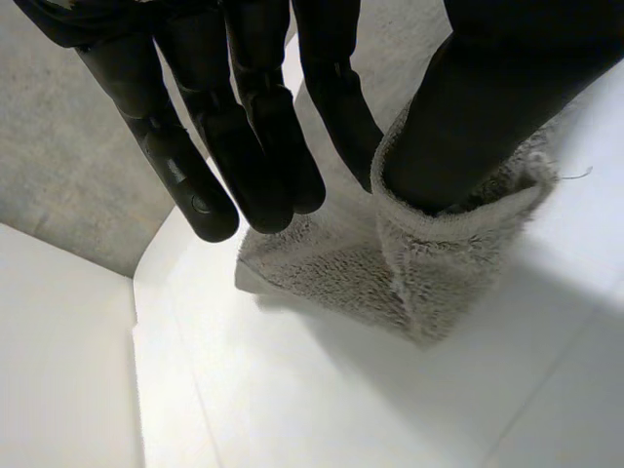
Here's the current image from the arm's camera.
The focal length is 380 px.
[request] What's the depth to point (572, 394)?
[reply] From the viewpoint of this photo, point (572, 394) is 12.4 cm away.
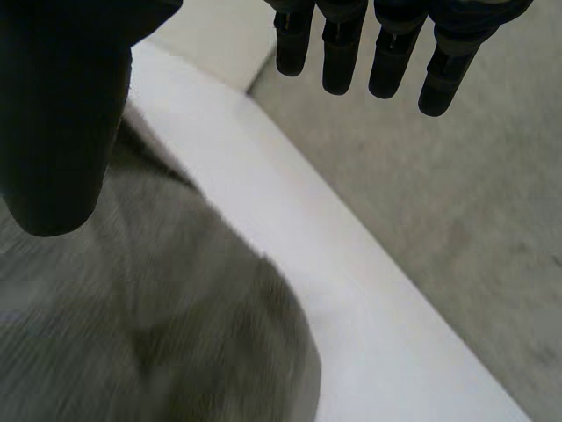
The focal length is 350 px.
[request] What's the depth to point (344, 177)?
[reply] From the viewpoint of this photo, point (344, 177) is 67.4 cm away.
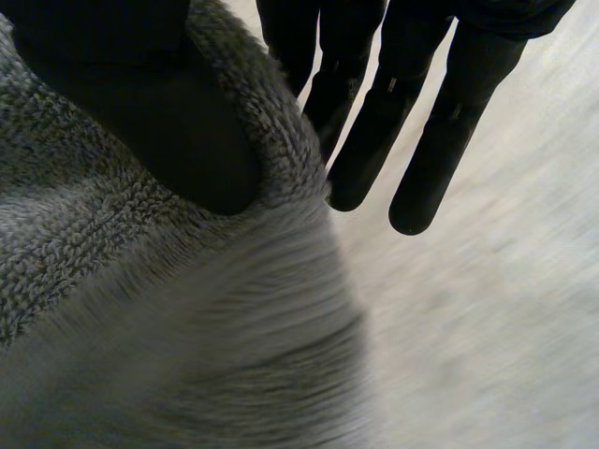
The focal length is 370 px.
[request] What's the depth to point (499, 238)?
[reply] From the viewpoint of this photo, point (499, 238) is 50.8 cm away.
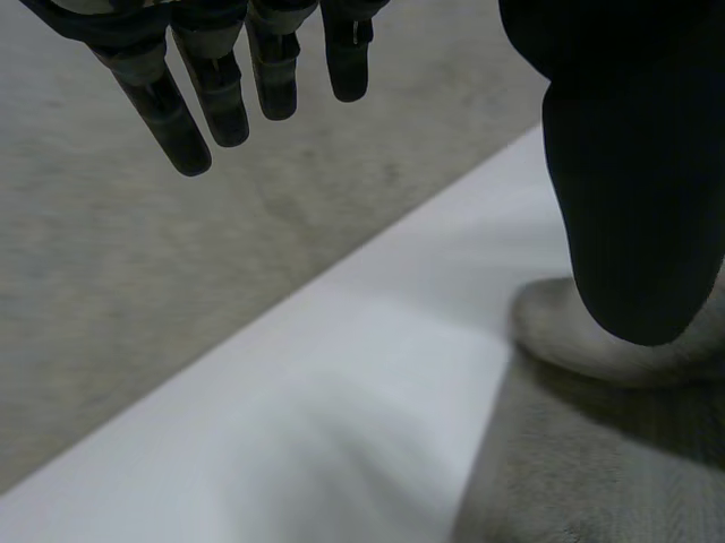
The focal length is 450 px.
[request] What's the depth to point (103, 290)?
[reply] From the viewpoint of this photo, point (103, 290) is 49.1 cm away.
